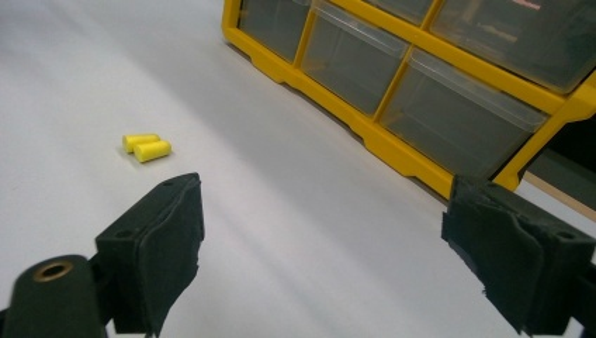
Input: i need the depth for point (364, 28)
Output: ~290 millimeters
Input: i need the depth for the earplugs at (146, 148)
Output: ~211 millimeters
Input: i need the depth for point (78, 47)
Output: ~307 millimeters
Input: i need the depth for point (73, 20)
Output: ~346 millimeters
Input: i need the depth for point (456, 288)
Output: ~213 millimeters
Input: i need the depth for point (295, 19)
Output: ~343 millimeters
